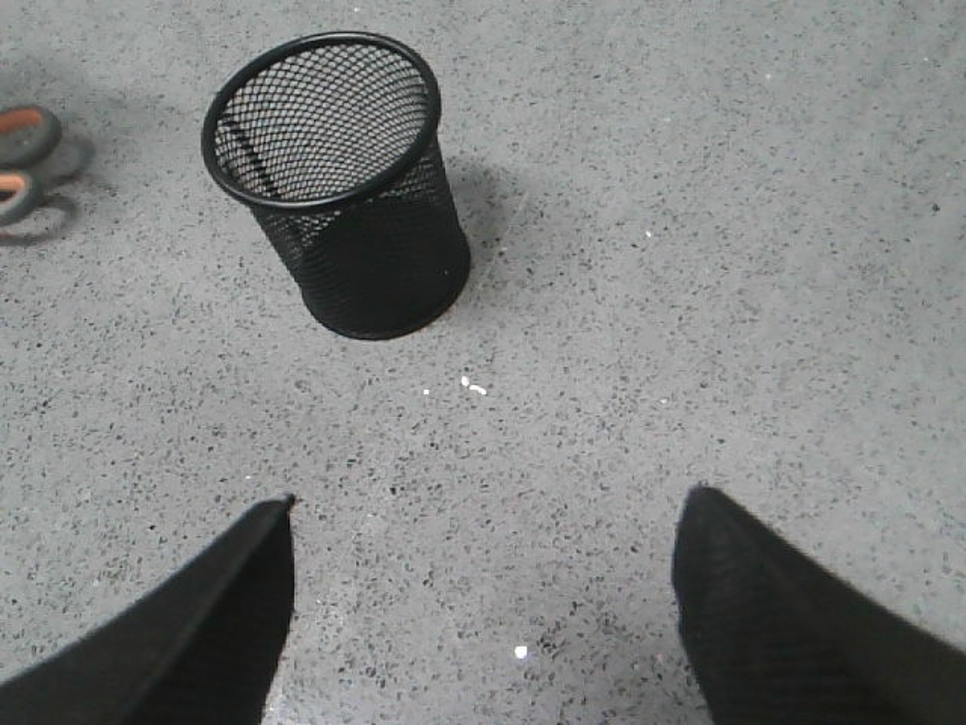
<question>For alignment with the scissors at column 27, row 127, how should the TCP move sideways and vertically in the tool frame (centimeters)? Roughly is fine.</question>
<answer>left: 26; up: 4</answer>
<question>Camera distance of the scissors at column 27, row 127 (centimeters)? Roughly is fine. Leave out the unit.</question>
<answer>43</answer>
